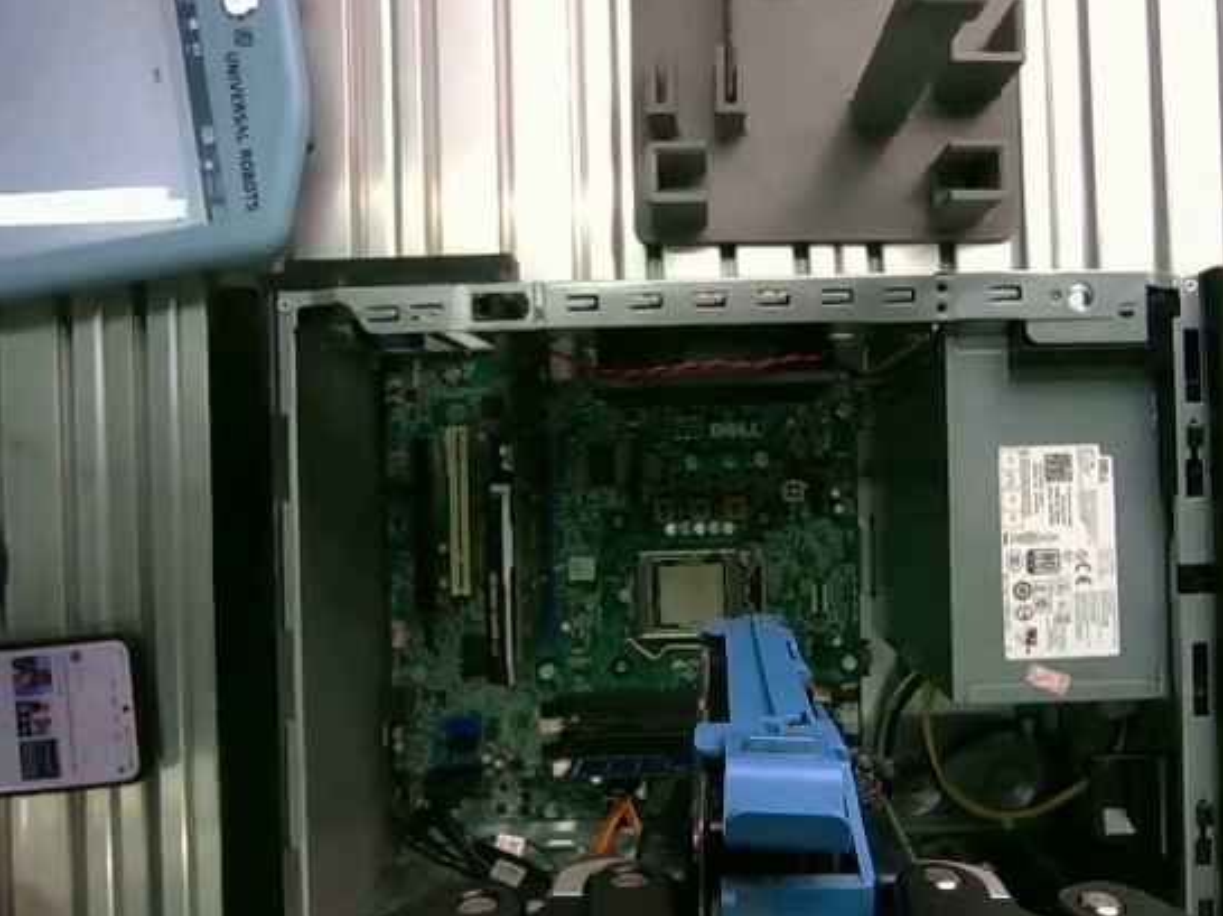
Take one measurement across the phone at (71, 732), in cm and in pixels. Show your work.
True size ~ 7.9 cm
Edge pixels: (64, 638), (76, 790)
Size in pixels = sqrt((76 - 64)**2 + (790 - 638)**2) = 152 px
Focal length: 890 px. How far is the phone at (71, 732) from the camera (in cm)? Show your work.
Depth = focal length * true size / size in pixels = 890 * 7.9 / 152 = 46.3 cm
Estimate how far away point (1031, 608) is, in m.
0.322
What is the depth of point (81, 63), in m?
0.441
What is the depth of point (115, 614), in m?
0.470
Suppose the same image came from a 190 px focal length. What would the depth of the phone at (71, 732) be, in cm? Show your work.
Depth = focal length * true size / size in pixels = 190 * 7.9 / 152 = 9.9 cm
